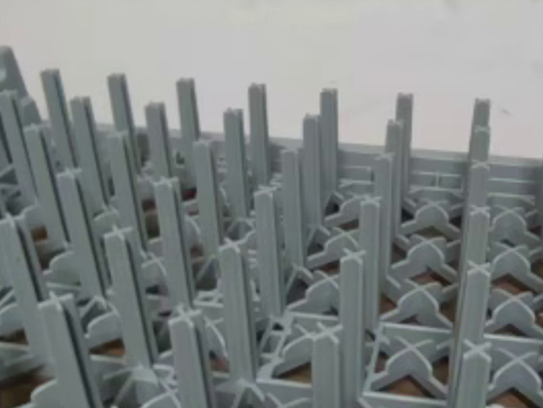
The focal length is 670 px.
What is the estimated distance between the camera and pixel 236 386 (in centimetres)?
31.2

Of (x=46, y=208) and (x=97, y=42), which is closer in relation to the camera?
(x=46, y=208)

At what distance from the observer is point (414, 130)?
0.59 meters

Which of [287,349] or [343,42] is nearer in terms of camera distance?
[287,349]

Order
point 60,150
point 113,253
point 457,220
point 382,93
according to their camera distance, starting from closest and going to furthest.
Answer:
point 113,253 < point 457,220 < point 60,150 < point 382,93

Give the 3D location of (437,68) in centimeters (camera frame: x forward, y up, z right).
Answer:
(56.7, 11.5, 14.2)

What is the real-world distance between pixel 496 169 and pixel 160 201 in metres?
0.27

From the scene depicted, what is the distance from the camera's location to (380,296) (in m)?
0.36

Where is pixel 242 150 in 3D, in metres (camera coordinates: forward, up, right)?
(0.473, 0.036, -0.018)

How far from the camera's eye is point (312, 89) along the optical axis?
1.979 ft

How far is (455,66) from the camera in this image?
563 millimetres

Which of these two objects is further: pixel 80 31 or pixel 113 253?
pixel 80 31

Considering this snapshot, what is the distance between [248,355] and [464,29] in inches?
14.32

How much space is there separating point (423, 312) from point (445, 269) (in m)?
0.04

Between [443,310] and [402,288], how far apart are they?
2.7cm

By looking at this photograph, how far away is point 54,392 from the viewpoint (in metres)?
0.32

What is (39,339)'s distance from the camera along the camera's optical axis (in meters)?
0.35

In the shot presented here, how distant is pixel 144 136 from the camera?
54.2 centimetres

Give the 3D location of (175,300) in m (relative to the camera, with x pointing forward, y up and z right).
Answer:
(0.381, -0.055, -0.053)

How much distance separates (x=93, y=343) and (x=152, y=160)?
0.612 feet

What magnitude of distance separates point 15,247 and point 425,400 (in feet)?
0.70

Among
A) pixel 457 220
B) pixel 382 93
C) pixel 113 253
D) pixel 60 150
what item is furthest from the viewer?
pixel 382 93

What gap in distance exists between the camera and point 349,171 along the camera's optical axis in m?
0.53
